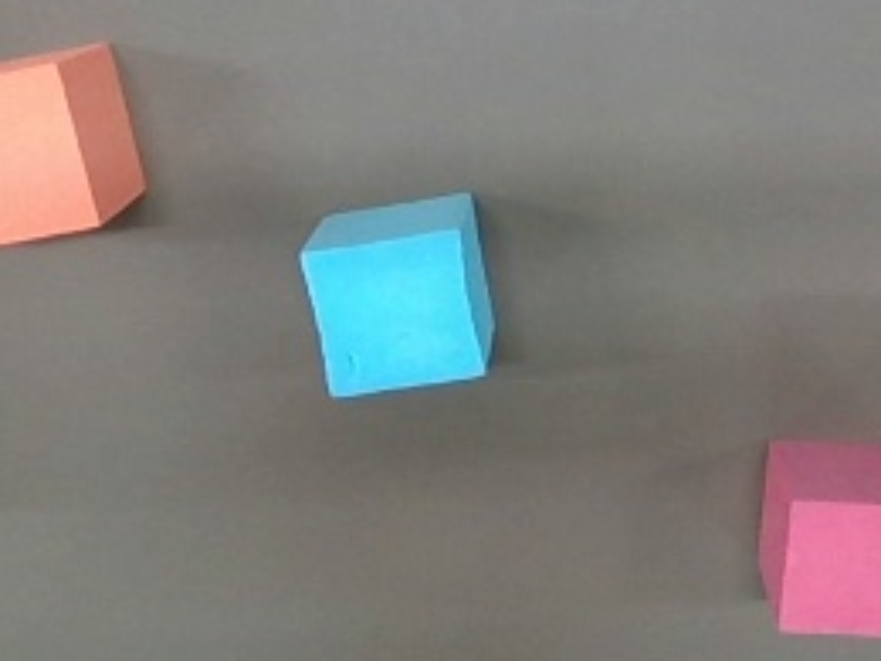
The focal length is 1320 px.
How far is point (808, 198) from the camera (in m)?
0.542
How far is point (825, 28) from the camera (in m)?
0.523
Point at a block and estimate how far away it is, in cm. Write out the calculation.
Pixel: (398, 269)
Endpoints: (384, 209), (413, 387)
Size in pixels = sqrt((413 - 384)^2 + (387 - 209)^2) = 180 px
Actual size: about 7.0 cm
Depth = focal length * actual size / size in pixels = 1320 * 7.0 / 180 = 51.3 cm
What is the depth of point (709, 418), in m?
0.569
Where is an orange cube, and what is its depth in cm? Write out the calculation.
Pixel: (22, 144)
Endpoints: (4, 63), (47, 234)
Size in pixels = sqrt((47 - 4)^2 + (234 - 63)^2) = 176 px
Actual size: about 6.3 cm
Depth = focal length * actual size / size in pixels = 1320 * 6.3 / 176 = 47.2 cm
